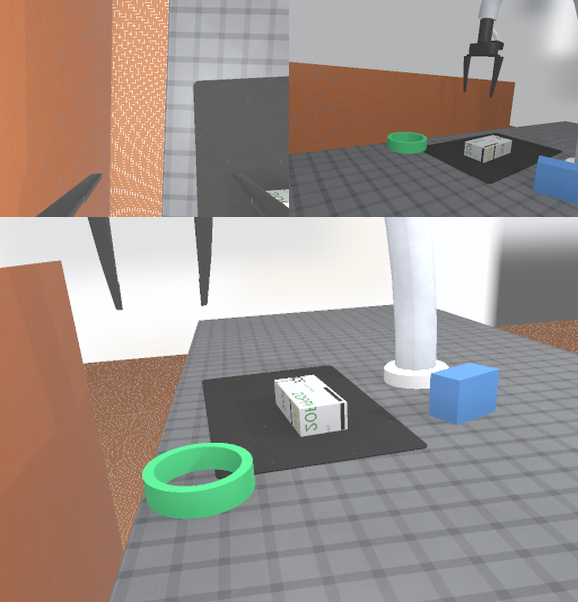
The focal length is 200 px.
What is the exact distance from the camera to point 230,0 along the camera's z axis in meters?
0.256

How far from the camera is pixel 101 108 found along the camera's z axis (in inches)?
40.79

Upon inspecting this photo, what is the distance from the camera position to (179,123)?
0.917ft

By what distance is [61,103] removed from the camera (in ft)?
2.179

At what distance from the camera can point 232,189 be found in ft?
0.909

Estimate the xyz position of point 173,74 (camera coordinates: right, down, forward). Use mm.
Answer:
(41, -47, 275)

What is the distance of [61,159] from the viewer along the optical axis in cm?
68.0

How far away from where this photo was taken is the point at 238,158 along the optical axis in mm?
272

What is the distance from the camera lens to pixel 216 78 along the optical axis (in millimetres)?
267

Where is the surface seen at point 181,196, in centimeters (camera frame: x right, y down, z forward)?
(5.5, 12.8, 28.9)

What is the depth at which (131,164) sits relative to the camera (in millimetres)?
1227
